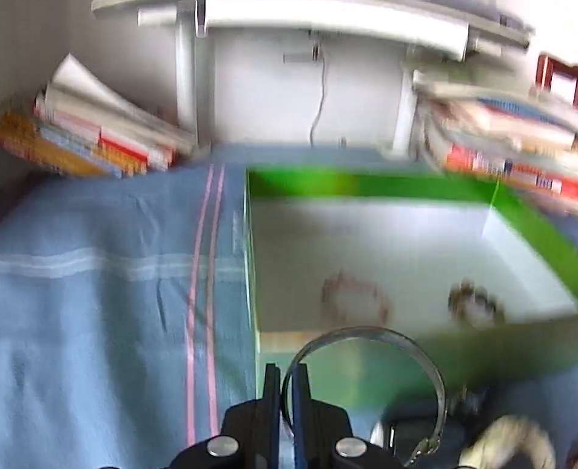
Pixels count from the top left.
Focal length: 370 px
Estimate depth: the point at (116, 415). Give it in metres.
0.191 m

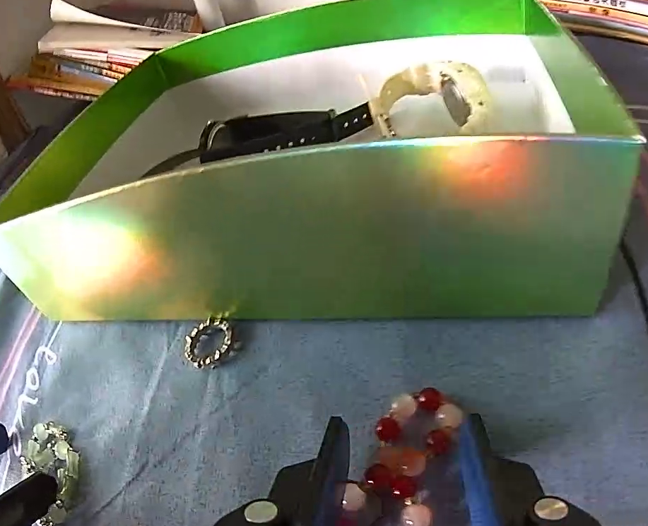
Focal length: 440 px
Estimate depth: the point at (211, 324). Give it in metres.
0.176 m

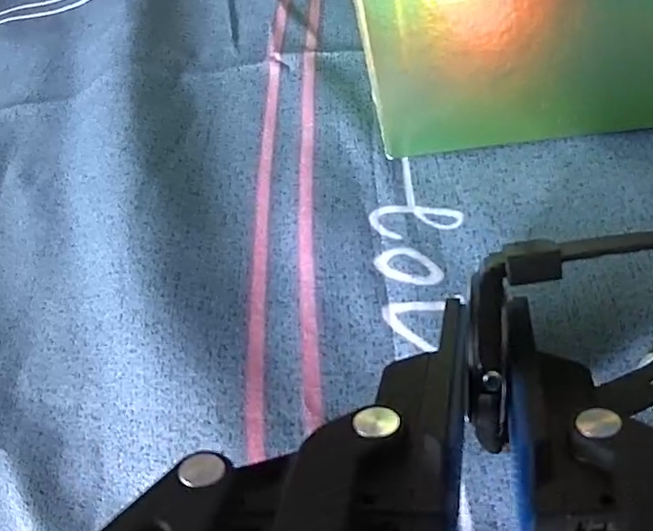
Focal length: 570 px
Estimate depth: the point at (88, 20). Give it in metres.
0.268 m

